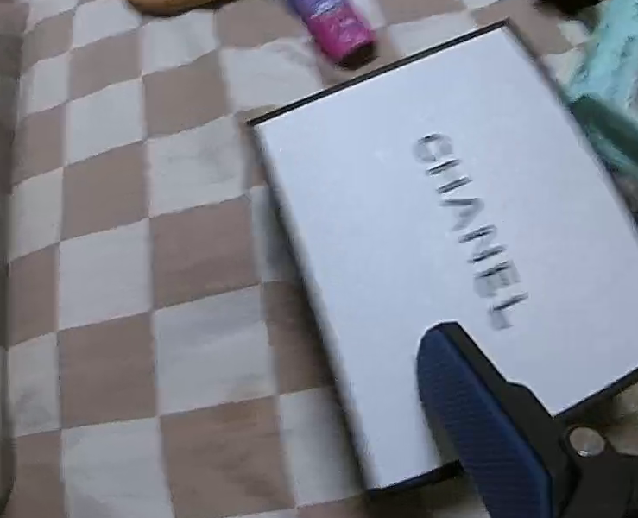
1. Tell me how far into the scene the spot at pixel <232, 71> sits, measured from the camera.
Approx. 0.220 m.
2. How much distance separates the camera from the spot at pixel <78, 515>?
Approx. 0.158 m.
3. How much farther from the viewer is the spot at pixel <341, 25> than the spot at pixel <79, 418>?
Approx. 0.041 m.
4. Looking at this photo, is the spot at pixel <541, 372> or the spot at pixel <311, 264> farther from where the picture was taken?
The spot at pixel <311, 264>.
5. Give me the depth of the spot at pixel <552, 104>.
Approx. 0.144 m.
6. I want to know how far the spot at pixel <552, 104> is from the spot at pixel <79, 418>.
Approx. 0.187 m.
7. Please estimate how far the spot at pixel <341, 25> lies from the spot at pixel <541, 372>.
Approx. 0.162 m.
